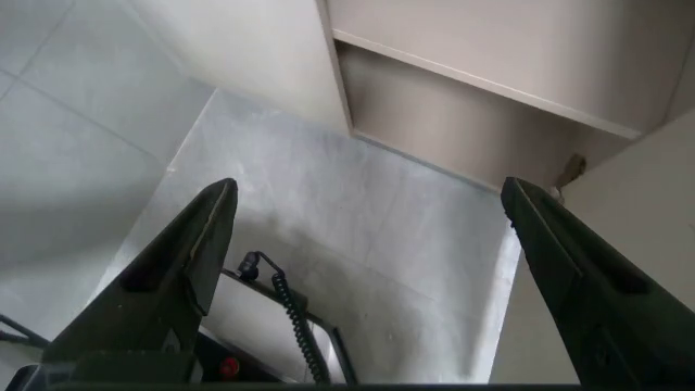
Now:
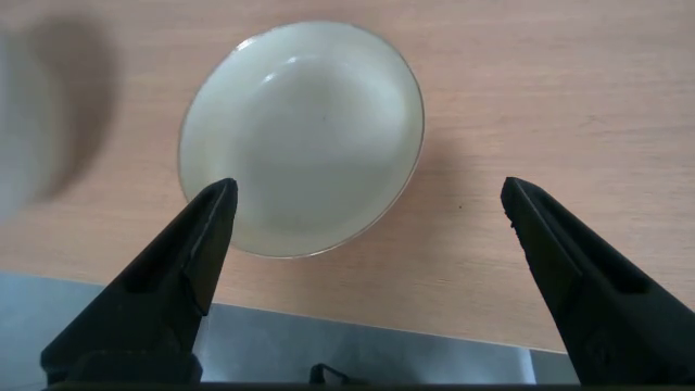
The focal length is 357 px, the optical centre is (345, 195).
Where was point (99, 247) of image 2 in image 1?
out of view
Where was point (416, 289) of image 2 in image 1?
out of view
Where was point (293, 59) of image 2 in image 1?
out of view
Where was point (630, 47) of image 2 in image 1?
out of view
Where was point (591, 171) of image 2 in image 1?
out of view
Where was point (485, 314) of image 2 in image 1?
out of view
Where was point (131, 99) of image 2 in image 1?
out of view
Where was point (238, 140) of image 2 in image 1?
out of view
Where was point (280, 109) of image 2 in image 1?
out of view
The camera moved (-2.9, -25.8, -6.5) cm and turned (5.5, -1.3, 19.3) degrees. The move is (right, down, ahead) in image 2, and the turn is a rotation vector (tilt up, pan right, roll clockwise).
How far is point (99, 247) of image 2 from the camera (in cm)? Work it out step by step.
Match in image 1: out of view, so can't triangulate
Depth ≈ 26.2 cm
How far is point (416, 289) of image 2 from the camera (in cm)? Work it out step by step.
Match in image 1: out of view, so can't triangulate
Depth ≈ 19.8 cm
